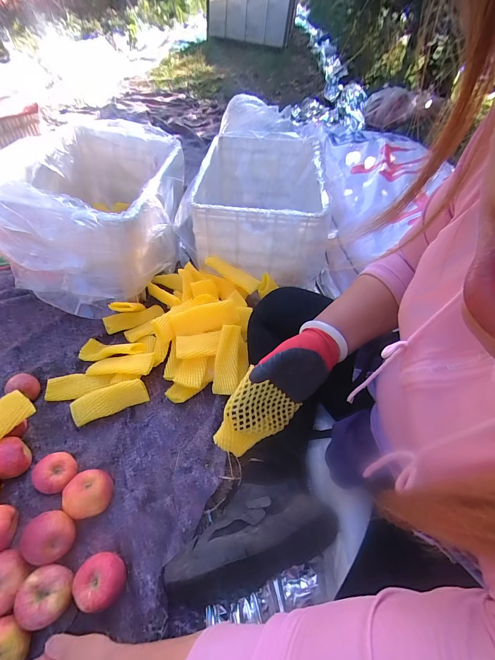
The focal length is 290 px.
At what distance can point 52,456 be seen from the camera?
1.698ft

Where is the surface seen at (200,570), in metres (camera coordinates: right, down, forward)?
(-0.067, 0.346, 0.405)

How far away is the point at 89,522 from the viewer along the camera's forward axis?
50.4 centimetres

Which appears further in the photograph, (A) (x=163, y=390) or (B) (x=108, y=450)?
(A) (x=163, y=390)

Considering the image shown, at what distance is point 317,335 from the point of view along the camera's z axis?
427 millimetres

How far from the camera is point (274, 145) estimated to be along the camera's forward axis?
3.482ft

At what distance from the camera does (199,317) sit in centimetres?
66.4

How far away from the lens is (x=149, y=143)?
3.038 feet

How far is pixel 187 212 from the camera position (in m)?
0.765

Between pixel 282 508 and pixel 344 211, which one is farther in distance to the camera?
pixel 344 211

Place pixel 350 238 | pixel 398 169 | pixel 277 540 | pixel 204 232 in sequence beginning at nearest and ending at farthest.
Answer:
pixel 277 540 < pixel 204 232 < pixel 350 238 < pixel 398 169

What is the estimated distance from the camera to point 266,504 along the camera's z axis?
1.546 feet

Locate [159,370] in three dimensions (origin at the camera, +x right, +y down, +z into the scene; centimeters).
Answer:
(-21.0, 9.8, 68.6)

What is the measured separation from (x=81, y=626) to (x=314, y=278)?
899mm

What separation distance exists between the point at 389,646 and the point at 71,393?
0.642m

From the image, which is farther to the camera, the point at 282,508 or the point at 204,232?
the point at 204,232

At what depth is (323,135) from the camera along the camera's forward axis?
135.8cm

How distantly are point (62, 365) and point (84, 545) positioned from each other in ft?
1.240

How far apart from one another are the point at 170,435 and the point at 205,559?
250 millimetres

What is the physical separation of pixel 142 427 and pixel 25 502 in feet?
0.739

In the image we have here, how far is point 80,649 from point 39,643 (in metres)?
0.143

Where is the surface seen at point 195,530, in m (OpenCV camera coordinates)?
(-0.091, 0.353, 0.499)

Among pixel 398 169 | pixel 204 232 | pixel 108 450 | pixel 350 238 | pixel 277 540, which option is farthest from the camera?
pixel 398 169
